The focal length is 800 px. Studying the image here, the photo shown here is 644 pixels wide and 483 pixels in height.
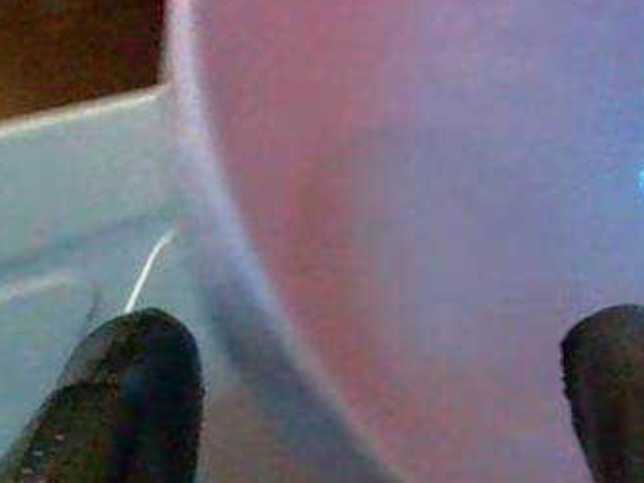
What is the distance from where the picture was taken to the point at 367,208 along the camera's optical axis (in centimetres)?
15.5

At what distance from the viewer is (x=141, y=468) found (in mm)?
73

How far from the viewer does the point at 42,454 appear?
6.5 centimetres

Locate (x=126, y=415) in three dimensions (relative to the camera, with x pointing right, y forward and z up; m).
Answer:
(-0.018, 0.071, -0.016)

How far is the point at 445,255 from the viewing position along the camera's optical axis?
157mm

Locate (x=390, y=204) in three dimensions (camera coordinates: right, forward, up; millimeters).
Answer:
(14, 158, 7)

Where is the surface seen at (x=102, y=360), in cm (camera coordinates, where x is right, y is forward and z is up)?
(-2.1, 7.6, -1.2)

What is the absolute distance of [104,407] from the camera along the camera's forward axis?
0.070m

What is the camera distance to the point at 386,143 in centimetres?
16.3

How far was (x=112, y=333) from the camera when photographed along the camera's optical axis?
8.4 cm

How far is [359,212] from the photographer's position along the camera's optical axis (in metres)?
0.154

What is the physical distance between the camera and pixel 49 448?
2.57 inches
